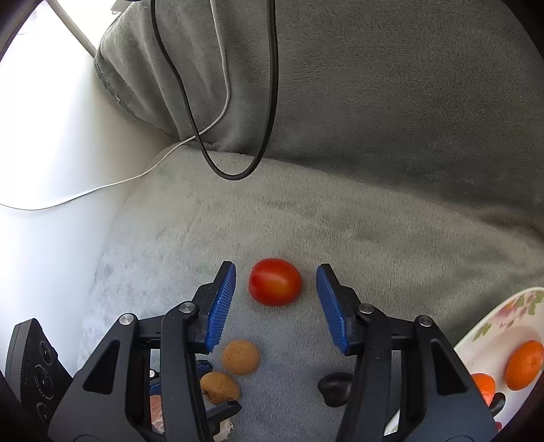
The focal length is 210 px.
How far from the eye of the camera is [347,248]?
0.130m

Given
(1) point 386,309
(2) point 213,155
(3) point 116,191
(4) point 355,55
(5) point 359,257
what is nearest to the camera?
(4) point 355,55

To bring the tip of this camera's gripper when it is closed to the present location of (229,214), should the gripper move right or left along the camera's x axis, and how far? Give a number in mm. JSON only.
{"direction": "left", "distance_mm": 39}

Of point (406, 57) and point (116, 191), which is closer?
point (406, 57)

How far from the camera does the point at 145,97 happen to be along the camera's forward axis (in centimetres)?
18.5

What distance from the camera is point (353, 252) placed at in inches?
5.03

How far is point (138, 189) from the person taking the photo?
10.04 inches

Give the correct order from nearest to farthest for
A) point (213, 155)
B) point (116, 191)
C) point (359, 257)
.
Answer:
point (359, 257) → point (213, 155) → point (116, 191)

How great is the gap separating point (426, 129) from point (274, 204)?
12.4 centimetres

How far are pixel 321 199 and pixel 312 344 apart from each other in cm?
10.2

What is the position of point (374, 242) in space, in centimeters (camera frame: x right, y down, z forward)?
(6.6, 1.9, 12.5)

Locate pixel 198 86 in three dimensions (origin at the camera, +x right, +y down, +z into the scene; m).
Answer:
(-0.067, -0.115, 0.154)

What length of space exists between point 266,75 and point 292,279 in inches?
5.24

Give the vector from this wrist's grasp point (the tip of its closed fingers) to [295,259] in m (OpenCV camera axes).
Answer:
(0.014, -0.006, 0.011)

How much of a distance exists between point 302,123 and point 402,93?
0.271 ft

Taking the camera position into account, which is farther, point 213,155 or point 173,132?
point 173,132

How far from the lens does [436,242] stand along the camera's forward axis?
10.7 cm

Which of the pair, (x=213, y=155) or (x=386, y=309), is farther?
(x=213, y=155)

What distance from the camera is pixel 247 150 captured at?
0.701 feet

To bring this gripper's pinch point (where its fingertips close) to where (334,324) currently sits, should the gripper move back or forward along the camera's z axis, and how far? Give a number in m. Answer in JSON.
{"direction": "back", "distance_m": 0.052}

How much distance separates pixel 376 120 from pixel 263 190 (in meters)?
0.104

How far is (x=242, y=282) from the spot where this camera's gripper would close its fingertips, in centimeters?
3.2

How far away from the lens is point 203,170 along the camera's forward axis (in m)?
0.211

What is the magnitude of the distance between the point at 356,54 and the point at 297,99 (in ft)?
0.188

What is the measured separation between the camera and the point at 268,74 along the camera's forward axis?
0.118 m

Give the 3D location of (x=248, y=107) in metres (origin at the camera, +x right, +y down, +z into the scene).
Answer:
(-0.021, -0.090, 0.159)

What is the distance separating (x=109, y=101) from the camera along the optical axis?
192 mm
